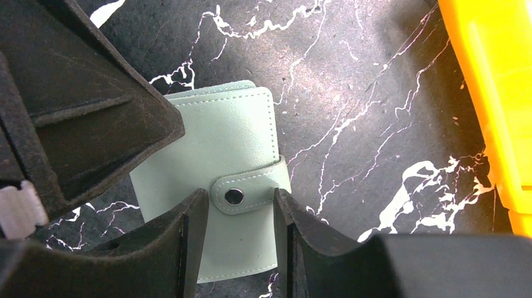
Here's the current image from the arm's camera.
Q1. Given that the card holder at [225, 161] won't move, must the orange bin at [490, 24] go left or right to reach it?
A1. Left

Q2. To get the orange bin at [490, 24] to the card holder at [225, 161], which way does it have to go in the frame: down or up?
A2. Down

